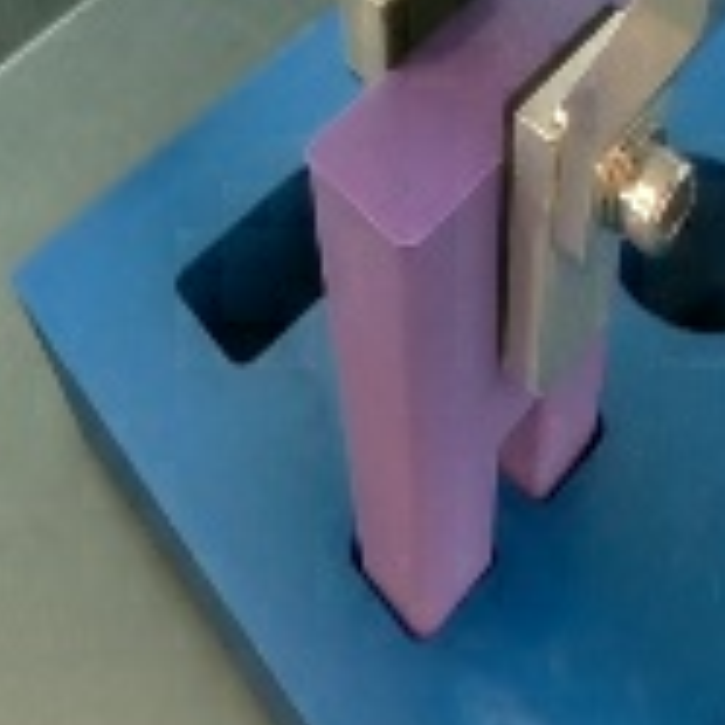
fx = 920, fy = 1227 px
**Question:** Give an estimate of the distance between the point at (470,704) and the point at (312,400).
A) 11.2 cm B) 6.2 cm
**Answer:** B

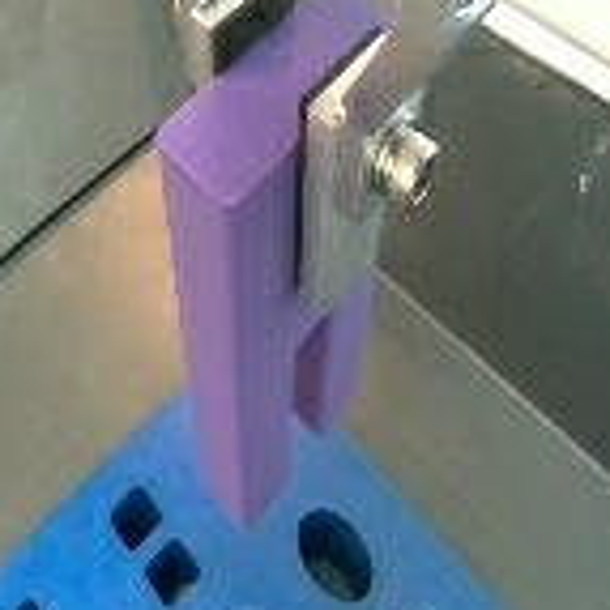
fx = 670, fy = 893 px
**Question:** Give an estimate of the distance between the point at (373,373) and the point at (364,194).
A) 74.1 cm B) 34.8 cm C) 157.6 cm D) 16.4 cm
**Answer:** B

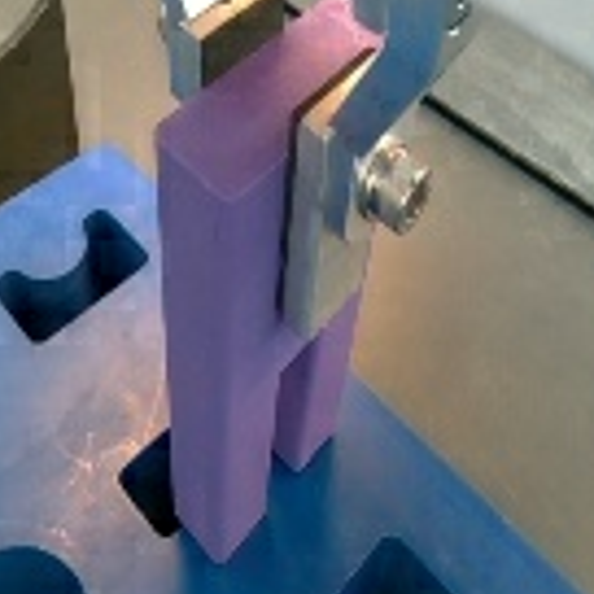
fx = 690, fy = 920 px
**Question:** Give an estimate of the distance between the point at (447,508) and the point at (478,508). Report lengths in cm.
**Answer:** 0.9 cm

